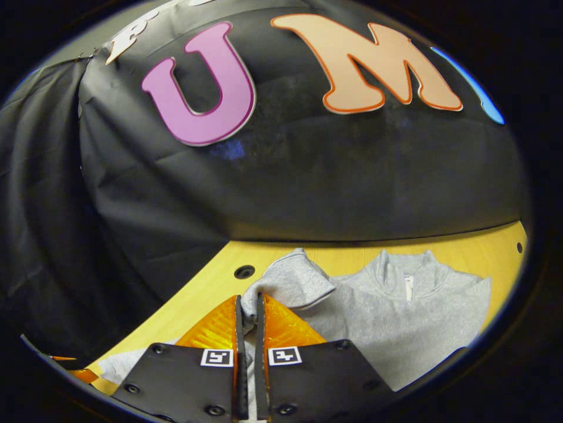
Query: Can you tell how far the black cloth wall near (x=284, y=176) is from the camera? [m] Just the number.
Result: 0.409
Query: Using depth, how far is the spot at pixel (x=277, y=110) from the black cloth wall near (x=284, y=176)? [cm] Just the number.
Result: 16.3
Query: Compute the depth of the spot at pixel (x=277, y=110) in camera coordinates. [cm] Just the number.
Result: 33.2
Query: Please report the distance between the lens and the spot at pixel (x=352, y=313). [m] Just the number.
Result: 0.253
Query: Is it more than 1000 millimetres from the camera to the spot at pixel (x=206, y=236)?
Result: No
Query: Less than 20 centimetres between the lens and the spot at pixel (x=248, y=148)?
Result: No
